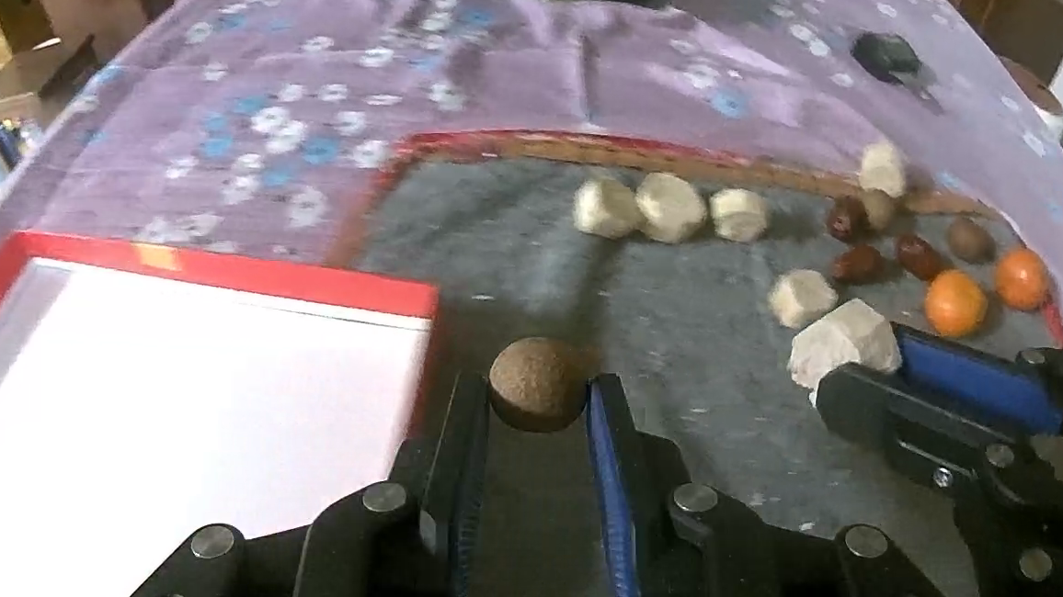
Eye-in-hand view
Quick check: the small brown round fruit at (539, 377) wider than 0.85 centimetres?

yes

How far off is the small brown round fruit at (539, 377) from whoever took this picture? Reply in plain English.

The camera depth at the small brown round fruit at (539, 377) is 11.4 centimetres.

